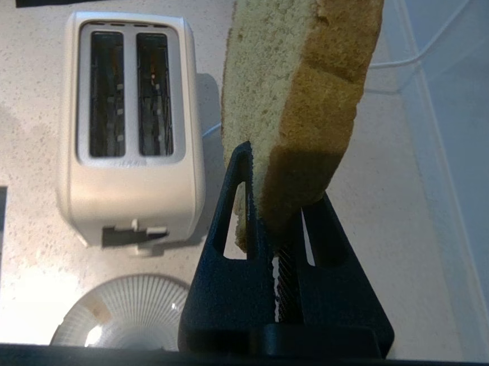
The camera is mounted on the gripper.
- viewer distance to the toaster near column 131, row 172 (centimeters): 29.1
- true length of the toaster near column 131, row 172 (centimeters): 22.0
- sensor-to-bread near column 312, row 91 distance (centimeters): 7.5
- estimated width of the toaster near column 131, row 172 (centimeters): 11.6
